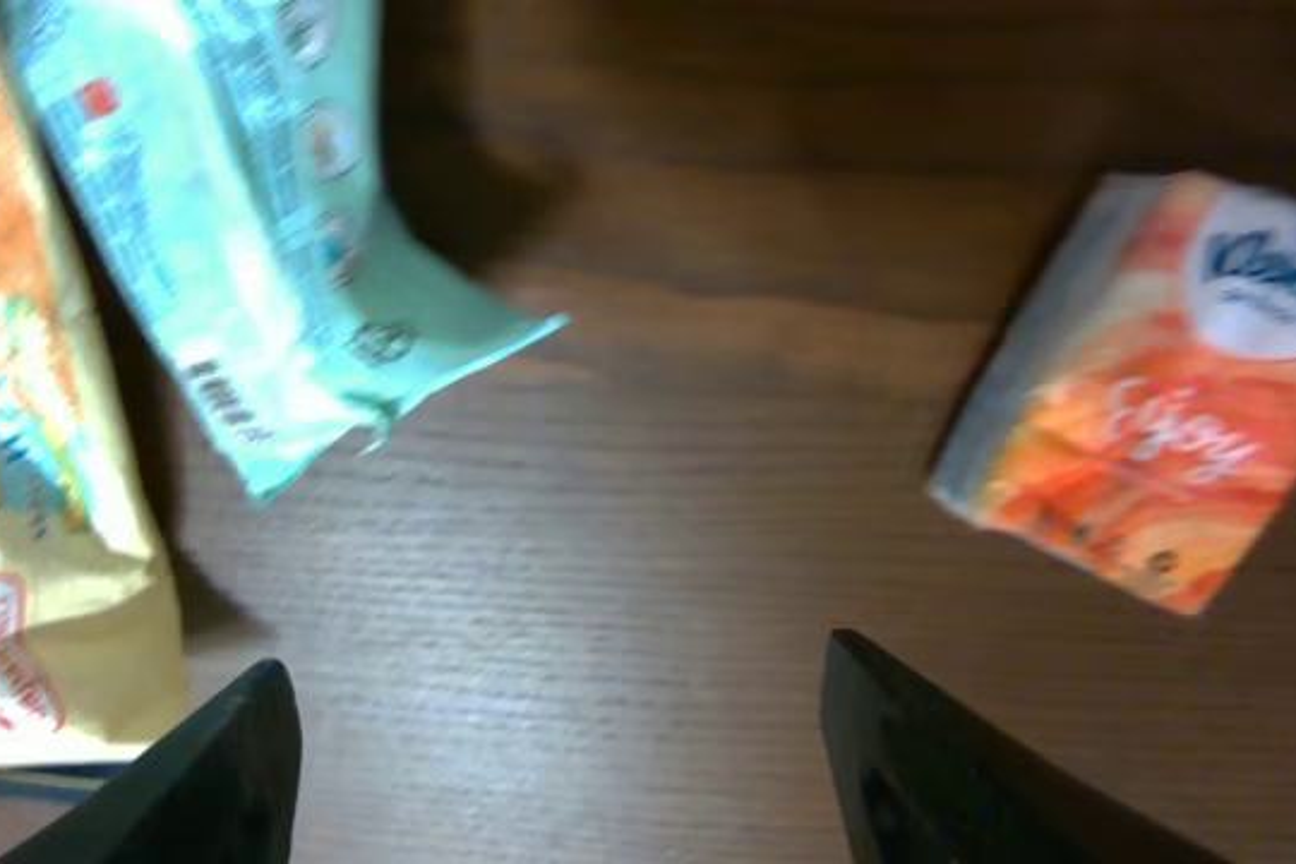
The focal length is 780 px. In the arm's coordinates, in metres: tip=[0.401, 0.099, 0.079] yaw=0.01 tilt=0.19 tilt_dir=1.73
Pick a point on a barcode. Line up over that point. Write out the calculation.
Barcode: pixel (217, 392)
Going straight down, the gripper lands at: (550, 489)
Error right in the picture ≈ -0.063 m
Error up in the picture ≈ 0.029 m
Picture right, in the arm's axes = (cos(yaw), sin(yaw)) = (cos(0.01), sin(0.01)) = (1.000, 0.010)
Picture up, in the arm's axes = (-sin(yaw), cos(yaw)) = (-0.010, 1.000)
Move = error right × picture right + error up × picture up = -0.063 × (1.000, 0.010) + 0.029 × (-0.010, 1.000) = (-0.063, 0.028) m
Target = tip + move = (0.401, 0.099) + (-0.063, 0.028) = (0.338, 0.127) m
Distance to move = √((-0.063)² + 0.028²) = 0.069 m
Lined up before moving (within 0.02 m)? 0.069 ≥ 0.02, so no
